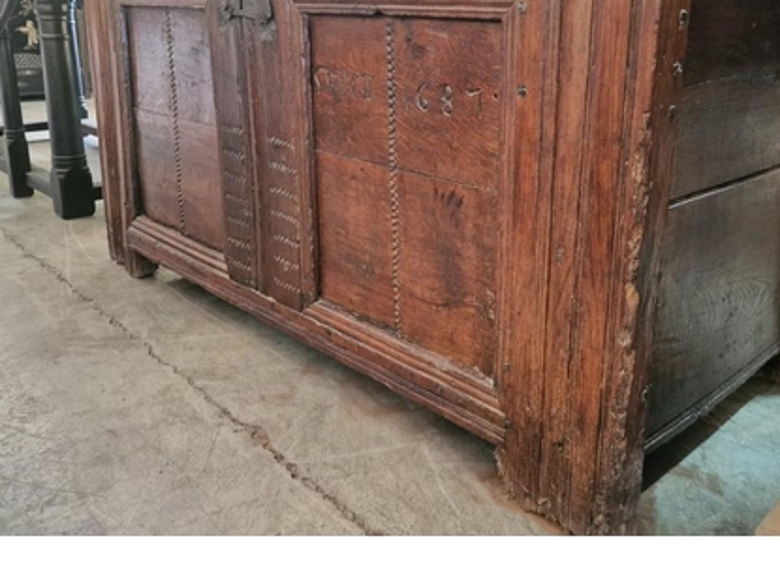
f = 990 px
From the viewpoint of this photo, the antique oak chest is 4.6 ft away.
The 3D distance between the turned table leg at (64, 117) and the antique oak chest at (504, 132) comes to 6.1 ft.
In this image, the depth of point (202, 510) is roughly 4.7 ft.
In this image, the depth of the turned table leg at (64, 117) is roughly 9.2 ft.
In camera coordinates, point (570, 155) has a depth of 4.3 ft.
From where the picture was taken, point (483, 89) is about 4.7 ft away.
